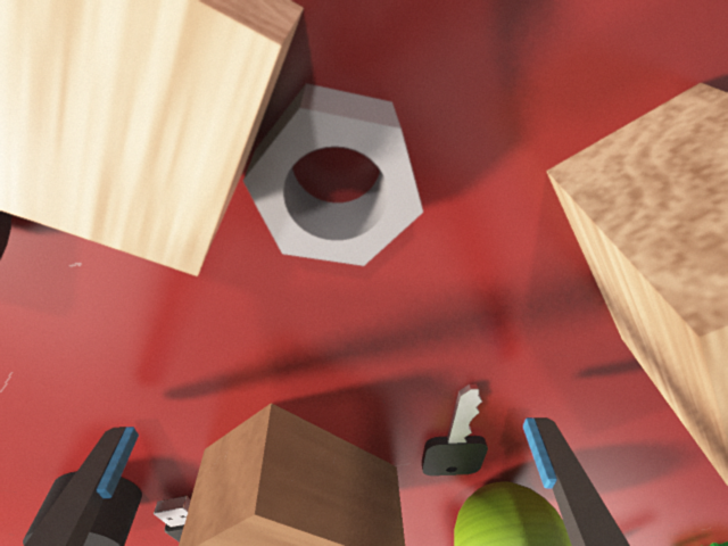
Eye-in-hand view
How far ahead along the tool axis is the spot at (322, 39) from the TCP? In cm, please. Tell me briefly.
Something like 1.0 centimeters.
How far to the side of the end effector does the ball seen at (509, 519) lie? In cm, please. Tell me briefly.
5.6 centimeters right.
Find: distance between gripper tips and the key seen at (457, 441). In cm, please. Tell me briefly.
I estimate 4.7 centimeters.
The gripper must shift which way to line up with the block seen at (134, 115), left or right? Tell me briefly.
That's left.
From the jaws, how far left or right is the block seen at (663, 249)? In cm, please. Tell me briefly.
From here, 4.9 centimeters right.
Would lining up on the block seen at (291, 489) mean heading right? Return a boolean.
False
Tell me whether the spot at (43, 302) or the spot at (276, 284) is closer to the end effector's fingertips. Tell me briefly.
The answer is the spot at (276, 284).
